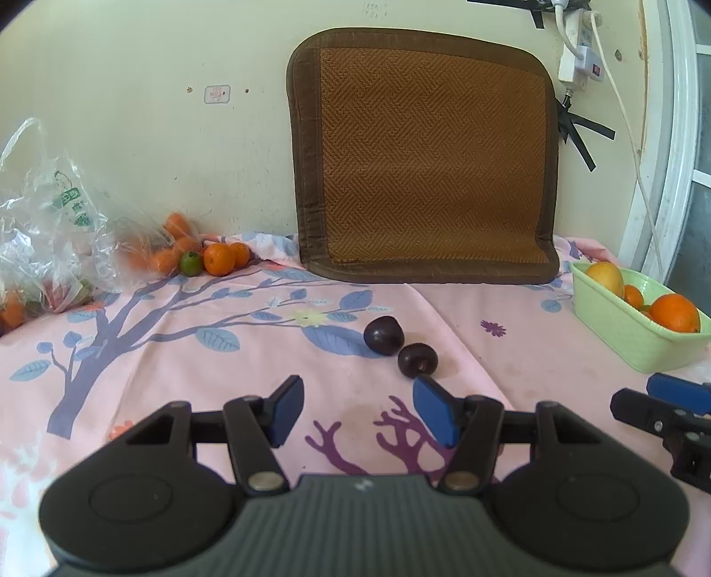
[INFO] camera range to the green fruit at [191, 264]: 34 cm
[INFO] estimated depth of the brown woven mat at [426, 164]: 40 cm
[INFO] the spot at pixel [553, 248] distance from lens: 47 cm
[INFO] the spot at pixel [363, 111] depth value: 36 cm
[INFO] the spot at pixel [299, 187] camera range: 40 cm
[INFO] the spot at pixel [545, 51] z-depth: 34 cm
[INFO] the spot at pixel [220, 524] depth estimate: 5 cm
